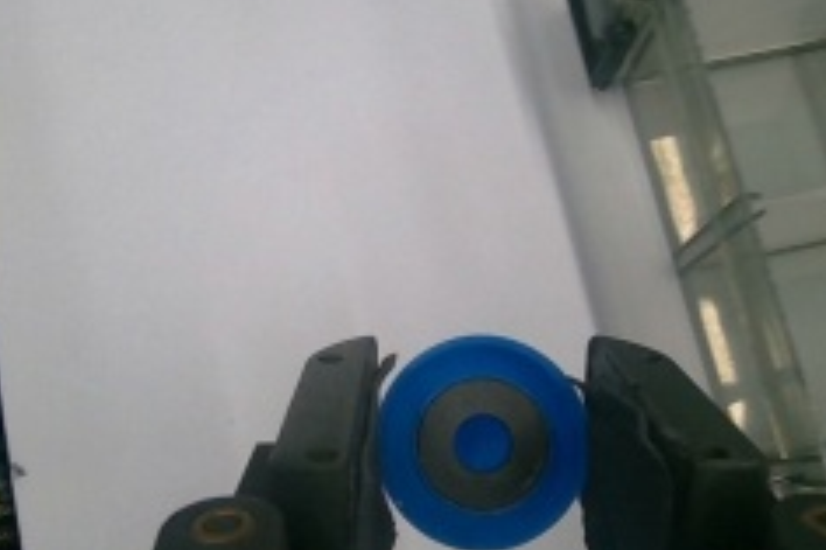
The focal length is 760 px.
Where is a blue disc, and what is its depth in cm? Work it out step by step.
Position in the image: (481, 411)
Edge pixels: (483, 338), (483, 548)
Span in pixels = 548 − 338 = 210 px
Actual span ≈ 2.6 cm
Distance from the camera = focal length × actual span ÷ span in pixels = 760 × 2.6 ÷ 210 = 9.4 cm
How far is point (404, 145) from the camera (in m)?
0.182
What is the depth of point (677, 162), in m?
0.160
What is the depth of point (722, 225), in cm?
14.4
